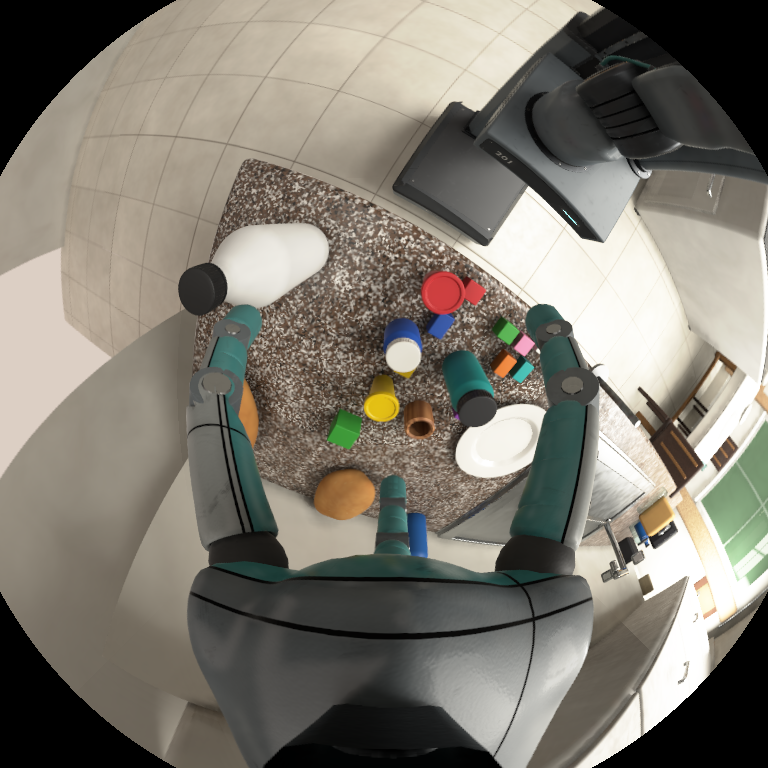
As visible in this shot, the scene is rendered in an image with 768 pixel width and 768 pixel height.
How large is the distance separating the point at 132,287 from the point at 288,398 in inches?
75.99

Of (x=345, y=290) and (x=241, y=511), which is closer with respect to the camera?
(x=241, y=511)

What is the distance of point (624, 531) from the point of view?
1.145 metres

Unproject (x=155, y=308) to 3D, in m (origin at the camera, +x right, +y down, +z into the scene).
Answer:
(-1.610, -0.532, 1.306)

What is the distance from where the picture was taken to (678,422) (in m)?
1.779

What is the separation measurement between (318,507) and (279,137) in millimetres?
1585

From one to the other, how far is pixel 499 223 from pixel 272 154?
3.691 ft

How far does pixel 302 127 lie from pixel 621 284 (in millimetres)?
2031

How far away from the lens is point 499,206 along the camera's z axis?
31.67 inches

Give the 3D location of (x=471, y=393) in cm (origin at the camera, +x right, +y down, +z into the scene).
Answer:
(11.7, 1.3, 33.9)

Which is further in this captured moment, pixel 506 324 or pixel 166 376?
pixel 166 376

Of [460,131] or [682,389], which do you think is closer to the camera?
[460,131]

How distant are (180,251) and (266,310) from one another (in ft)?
4.664

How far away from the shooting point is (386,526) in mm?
132

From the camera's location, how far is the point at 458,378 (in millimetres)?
372

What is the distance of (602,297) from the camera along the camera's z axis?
1.183 metres

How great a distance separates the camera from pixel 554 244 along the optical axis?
1.063m

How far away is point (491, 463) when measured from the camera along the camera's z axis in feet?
1.932

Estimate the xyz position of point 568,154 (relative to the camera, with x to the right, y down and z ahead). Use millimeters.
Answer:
(285, -354, 221)

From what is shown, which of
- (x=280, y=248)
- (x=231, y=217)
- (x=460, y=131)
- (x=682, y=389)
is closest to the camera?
(x=280, y=248)

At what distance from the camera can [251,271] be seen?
179 millimetres

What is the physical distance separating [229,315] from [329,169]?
4.269ft

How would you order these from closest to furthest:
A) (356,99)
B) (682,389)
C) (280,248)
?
(280,248), (356,99), (682,389)
